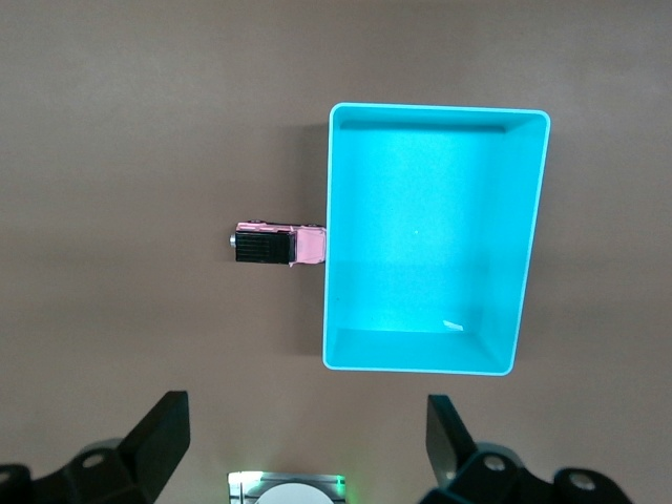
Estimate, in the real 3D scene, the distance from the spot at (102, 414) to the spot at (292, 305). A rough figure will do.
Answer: 15 in.
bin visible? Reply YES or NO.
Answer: YES.
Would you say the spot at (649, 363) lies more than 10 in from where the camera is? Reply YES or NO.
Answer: YES.
